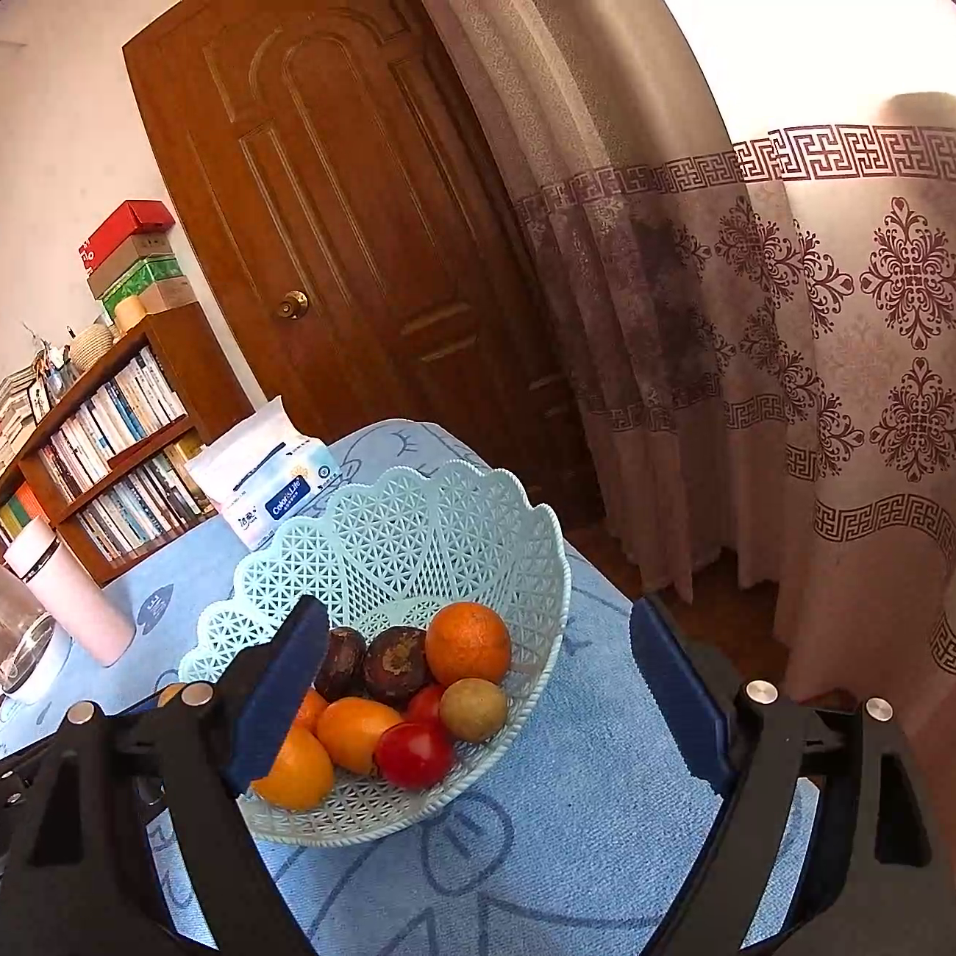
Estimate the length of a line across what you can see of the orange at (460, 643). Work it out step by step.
Physical size: about 3.5 cm
Opposite edges: (425, 645), (510, 641)
Size in the image = sqrt((510 - 425)^2 + (645 - 641)^2) = 85 px
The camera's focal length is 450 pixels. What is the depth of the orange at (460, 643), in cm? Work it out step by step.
Distance = focal length * physical size / size in the image = 450 * 3.5 / 85 = 18.5 cm
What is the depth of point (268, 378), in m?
1.11
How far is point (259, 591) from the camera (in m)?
0.26
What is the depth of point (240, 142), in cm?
78.8
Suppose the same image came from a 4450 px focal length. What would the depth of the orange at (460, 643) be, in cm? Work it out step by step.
Distance = focal length * physical size / size in the image = 4450 * 3.5 / 85 = 183.2 cm
